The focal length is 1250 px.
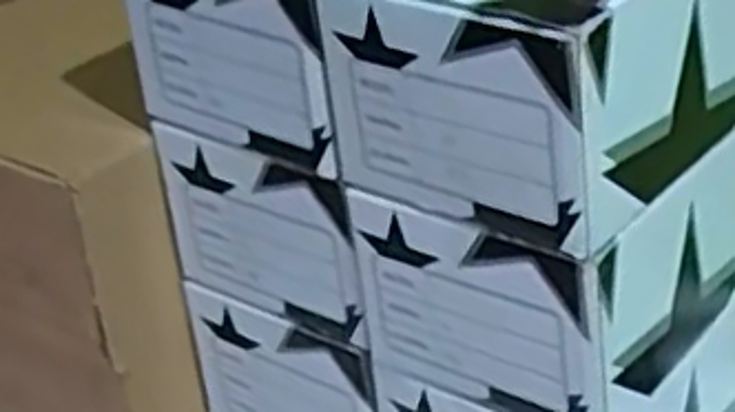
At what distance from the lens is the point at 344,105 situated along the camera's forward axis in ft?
1.65

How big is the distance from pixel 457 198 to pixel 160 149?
18.0 centimetres

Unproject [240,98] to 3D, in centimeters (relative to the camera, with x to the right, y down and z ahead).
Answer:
(-5.6, -4.7, 55.3)

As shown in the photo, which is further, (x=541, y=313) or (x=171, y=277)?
(x=171, y=277)

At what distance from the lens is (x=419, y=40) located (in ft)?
1.50

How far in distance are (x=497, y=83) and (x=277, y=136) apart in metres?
0.14

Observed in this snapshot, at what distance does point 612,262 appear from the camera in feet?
1.55

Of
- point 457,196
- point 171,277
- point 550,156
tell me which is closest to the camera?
point 550,156

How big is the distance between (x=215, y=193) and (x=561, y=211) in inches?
8.07

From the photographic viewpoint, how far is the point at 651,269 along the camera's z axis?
499 mm

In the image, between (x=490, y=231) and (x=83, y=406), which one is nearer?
(x=490, y=231)

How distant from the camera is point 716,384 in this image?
0.59m

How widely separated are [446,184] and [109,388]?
249mm

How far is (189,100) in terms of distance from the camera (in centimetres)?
57.6

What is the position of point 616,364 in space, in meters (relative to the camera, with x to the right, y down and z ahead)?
(0.098, 0.062, 0.493)

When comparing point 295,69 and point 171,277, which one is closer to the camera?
point 295,69

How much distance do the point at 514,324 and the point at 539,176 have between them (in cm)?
7.9

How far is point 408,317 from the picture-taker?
54.4 cm

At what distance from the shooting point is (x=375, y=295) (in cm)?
54.9

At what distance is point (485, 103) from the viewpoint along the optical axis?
17.77 inches

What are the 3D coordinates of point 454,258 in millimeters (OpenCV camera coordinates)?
(35, 21, 504)

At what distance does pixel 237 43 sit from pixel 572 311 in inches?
7.17

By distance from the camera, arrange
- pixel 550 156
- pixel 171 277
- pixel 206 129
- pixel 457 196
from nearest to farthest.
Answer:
pixel 550 156 < pixel 457 196 < pixel 206 129 < pixel 171 277
